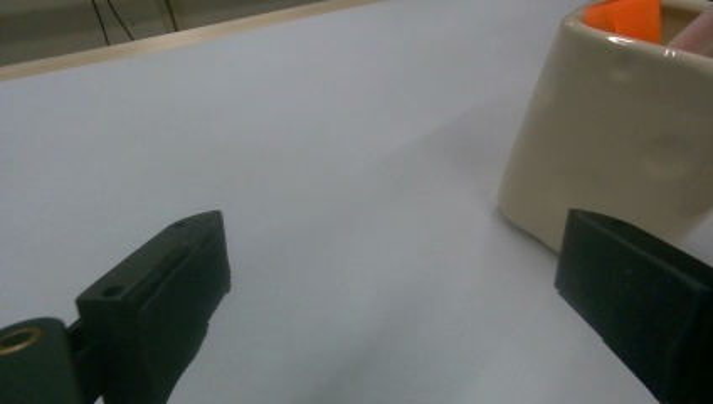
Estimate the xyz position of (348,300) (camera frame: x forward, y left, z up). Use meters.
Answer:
(0.173, 0.003, -0.047)

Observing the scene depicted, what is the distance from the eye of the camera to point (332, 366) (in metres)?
0.152

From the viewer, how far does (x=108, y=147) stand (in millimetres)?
252

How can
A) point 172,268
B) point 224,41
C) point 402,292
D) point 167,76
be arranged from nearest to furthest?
point 172,268 → point 402,292 → point 167,76 → point 224,41

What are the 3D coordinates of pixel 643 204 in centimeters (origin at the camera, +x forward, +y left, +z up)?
(14.4, -11.5, -0.1)

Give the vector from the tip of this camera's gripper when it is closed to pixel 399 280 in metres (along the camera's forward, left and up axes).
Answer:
(0.069, -0.011, -0.033)

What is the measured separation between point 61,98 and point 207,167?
165 mm

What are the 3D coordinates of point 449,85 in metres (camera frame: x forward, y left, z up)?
(0.327, -0.085, 0.105)

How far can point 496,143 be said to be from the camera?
264 mm

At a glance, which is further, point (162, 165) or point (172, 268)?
point (162, 165)

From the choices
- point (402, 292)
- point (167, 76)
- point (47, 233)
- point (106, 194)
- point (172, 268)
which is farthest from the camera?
point (167, 76)

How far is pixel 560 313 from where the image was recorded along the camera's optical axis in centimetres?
17.1

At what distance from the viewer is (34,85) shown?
1.013 ft

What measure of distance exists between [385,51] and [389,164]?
18.4 cm

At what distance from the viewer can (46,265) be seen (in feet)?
0.600

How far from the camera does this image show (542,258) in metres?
0.193

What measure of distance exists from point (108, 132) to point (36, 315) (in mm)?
147

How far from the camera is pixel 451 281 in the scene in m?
0.182

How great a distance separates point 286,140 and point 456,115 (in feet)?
0.447

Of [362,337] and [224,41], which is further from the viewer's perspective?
[224,41]

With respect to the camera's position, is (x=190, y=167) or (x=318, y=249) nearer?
(x=318, y=249)

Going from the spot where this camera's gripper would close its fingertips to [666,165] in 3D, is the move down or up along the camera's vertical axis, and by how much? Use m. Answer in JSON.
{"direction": "up", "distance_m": 0.020}

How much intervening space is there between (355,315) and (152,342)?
116 mm

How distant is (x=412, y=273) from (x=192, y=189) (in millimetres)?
143

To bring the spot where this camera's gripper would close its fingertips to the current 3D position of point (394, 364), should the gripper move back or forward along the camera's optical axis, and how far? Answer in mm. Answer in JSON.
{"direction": "forward", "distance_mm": 40}

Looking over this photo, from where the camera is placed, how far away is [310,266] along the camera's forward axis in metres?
0.187

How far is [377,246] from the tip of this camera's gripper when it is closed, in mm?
86
